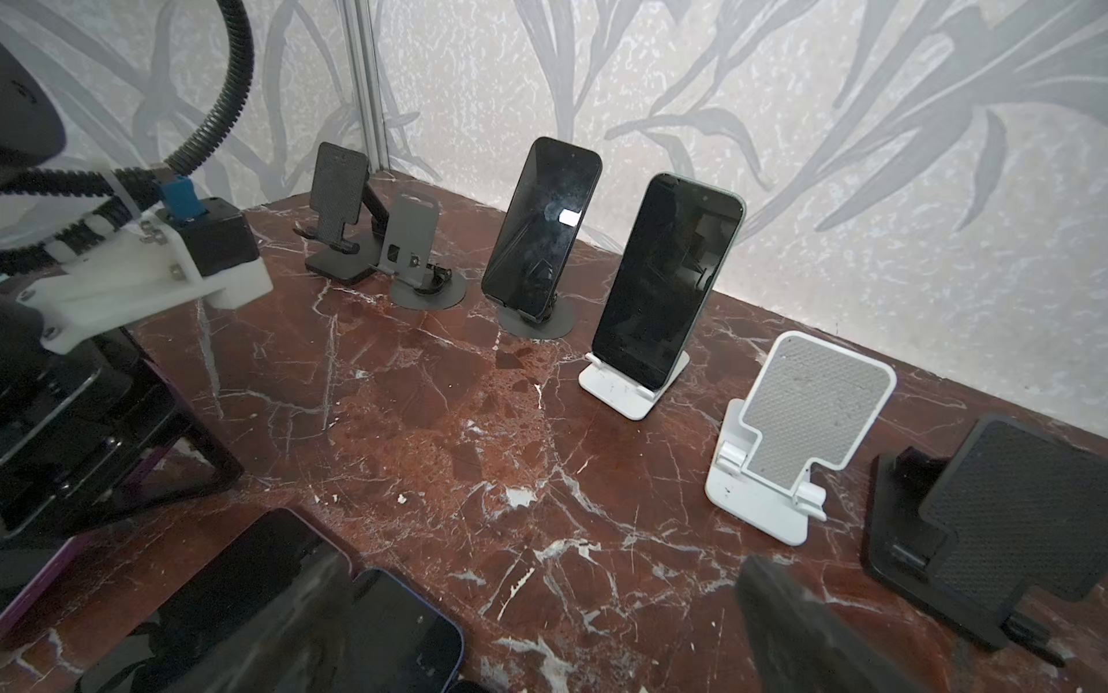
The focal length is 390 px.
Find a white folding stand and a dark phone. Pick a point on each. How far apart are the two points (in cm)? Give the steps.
White folding stand: at (821, 391), depth ≈ 24.4 cm
Dark phone: at (690, 218), depth ≈ 27.5 cm
Difference across the image ≈ 13.1 cm
Depth difference = 27.5 - 24.4 = 3.1 cm
Distance = sqrt(difference across the image^2 + depth difference^2) = sqrt(13.1^2 + 3.1^2) = 13.5 cm
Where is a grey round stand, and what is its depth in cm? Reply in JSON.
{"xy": [556, 328], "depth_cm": 40.9}
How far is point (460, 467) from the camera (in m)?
0.280
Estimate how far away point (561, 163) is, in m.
0.351
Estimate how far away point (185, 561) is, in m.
0.220
